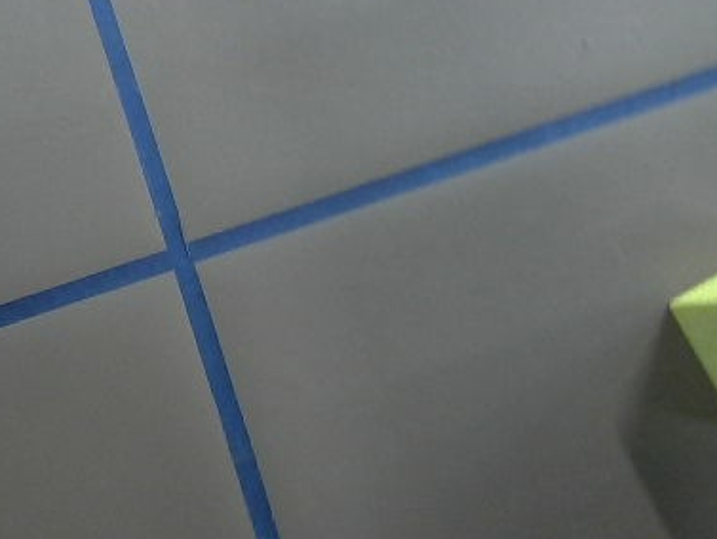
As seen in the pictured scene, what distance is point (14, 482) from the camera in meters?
0.384

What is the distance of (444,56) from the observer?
0.408 m

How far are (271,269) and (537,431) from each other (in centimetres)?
13.7

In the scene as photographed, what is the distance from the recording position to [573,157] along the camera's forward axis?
40.9 centimetres

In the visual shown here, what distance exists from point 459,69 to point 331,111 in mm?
62

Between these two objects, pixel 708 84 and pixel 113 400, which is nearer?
pixel 113 400

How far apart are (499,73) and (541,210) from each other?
66mm

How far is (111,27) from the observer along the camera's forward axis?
40.0 cm

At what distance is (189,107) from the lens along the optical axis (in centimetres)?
40.0

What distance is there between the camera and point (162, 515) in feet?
1.269

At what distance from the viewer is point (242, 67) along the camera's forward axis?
15.87 inches

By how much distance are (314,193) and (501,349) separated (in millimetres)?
108

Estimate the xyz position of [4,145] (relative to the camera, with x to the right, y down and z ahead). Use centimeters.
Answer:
(-16.3, -5.7, 39.4)

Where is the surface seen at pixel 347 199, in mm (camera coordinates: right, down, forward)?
(-5, -32, 402)

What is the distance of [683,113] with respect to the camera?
413 millimetres

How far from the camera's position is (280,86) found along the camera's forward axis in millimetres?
403

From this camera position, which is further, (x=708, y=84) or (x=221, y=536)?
(x=708, y=84)

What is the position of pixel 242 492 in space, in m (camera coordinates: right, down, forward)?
(-0.051, 0.097, 0.390)

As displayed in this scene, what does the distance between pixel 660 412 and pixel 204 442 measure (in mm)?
200

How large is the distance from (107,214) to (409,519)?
19.0cm
